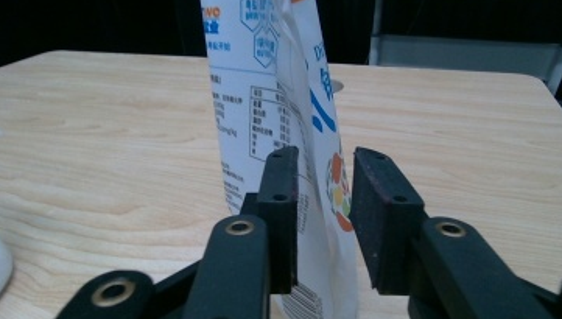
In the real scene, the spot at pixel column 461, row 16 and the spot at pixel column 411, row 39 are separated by 21 centimeters, point to point.
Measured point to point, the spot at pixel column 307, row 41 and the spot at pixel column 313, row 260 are 7 centimeters apart.
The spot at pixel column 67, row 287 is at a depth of 20 centimeters.
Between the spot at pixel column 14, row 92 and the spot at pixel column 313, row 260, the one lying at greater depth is the spot at pixel column 14, row 92.
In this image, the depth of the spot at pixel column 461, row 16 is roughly 135 centimeters.
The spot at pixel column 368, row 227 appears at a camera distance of 9 centimeters.
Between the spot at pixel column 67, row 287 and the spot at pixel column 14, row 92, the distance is 40 centimeters.
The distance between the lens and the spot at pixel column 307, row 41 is 10 centimeters.
